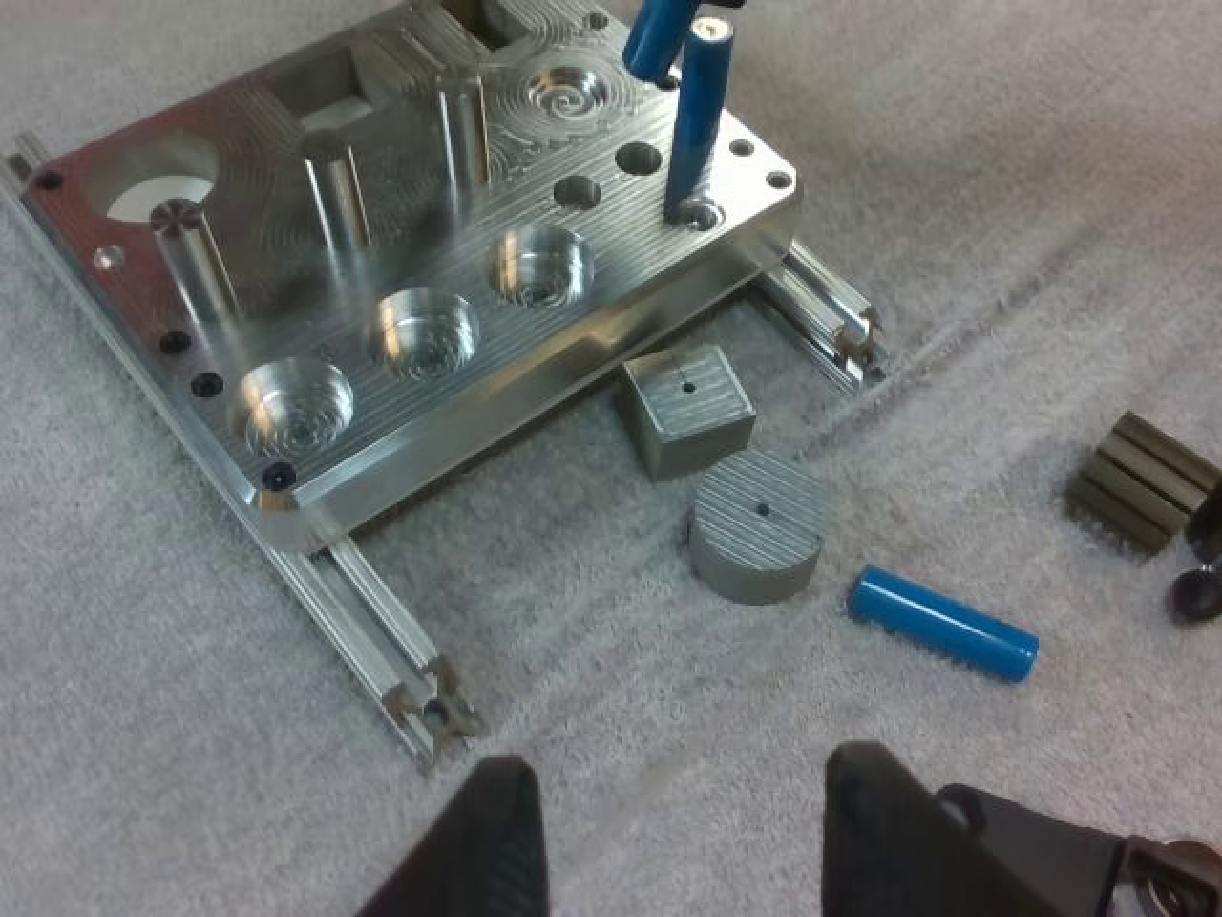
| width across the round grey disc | 5 cm |
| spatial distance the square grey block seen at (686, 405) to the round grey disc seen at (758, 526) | 5 cm |
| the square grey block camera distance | 42 cm |
